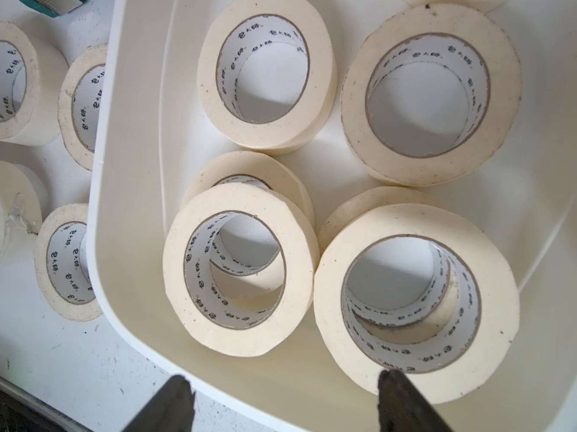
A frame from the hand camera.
In the wrist view, how should the gripper be shifted to sit in line with the art tape roll at 21,55? [centimetres] -> Left by 27.5 centimetres, then up by 10.4 centimetres
By how much should the gripper move forward to bring its tips level with the art tape roll at 21,55? [centimetres] -> 28.8 centimetres
